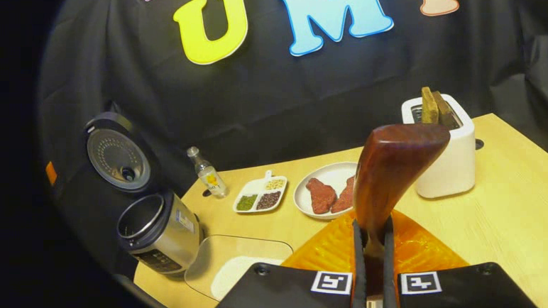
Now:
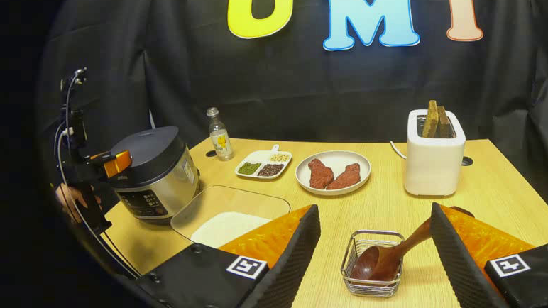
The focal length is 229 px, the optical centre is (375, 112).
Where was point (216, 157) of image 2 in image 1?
[213, 196]
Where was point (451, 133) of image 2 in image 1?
[455, 122]
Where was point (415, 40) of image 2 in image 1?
[388, 23]
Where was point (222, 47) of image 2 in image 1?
[186, 79]
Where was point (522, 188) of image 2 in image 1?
[547, 164]
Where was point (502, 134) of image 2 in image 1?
[504, 103]
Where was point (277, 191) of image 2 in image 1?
[280, 225]
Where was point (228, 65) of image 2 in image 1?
[198, 95]
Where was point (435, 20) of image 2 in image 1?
out of view
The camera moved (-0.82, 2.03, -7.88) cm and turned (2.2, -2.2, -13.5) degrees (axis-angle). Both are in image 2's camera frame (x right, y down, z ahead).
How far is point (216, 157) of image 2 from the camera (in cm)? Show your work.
In image 1: (213, 196)
Lens distortion: too large to triangulate
Depth ≈ 66.6 cm
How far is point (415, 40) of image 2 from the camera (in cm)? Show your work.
In image 1: (388, 23)
Lens distortion: too large to triangulate
Depth ≈ 81.5 cm
